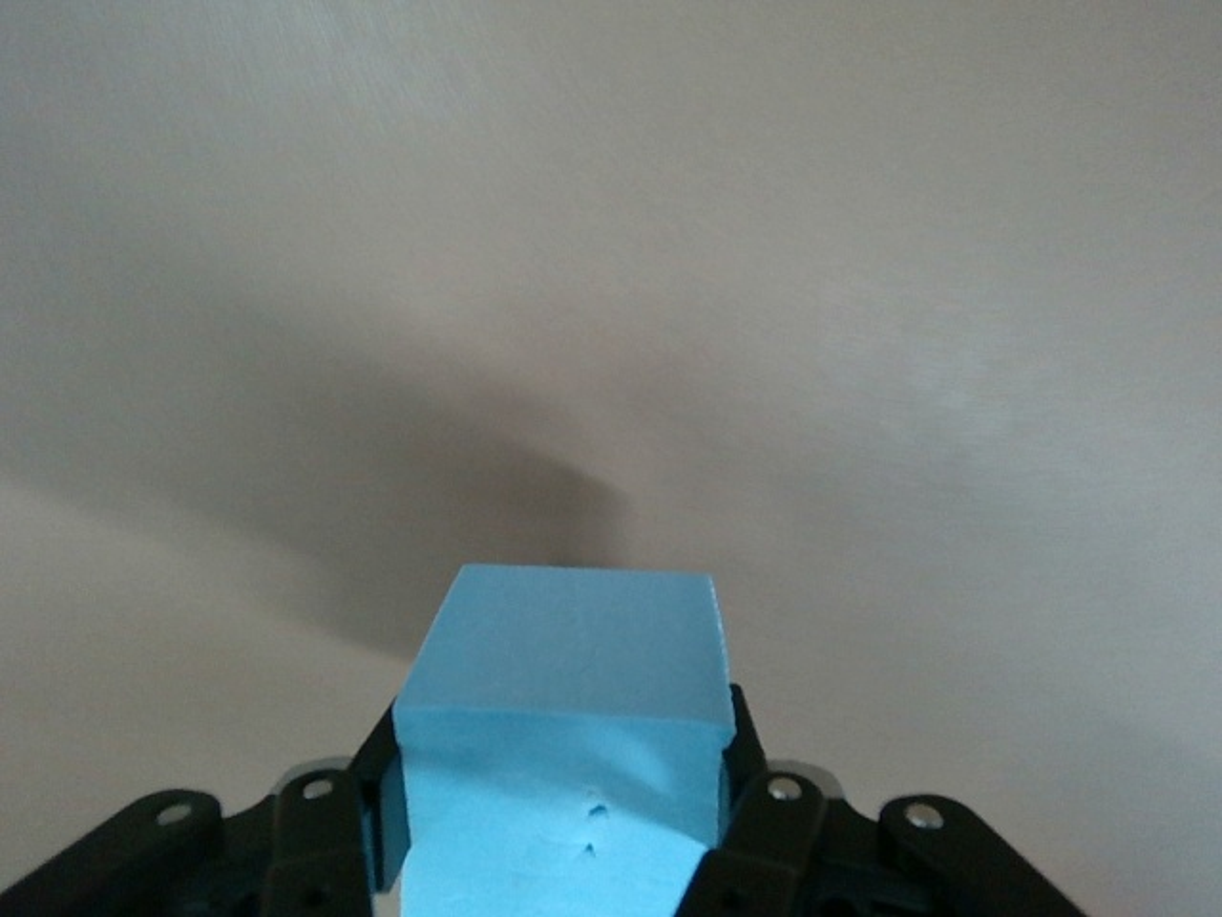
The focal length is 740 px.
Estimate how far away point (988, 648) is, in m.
0.238
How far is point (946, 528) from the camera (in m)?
0.223
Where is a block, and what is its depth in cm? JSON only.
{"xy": [566, 715], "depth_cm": 12.5}
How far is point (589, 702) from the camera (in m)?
0.127
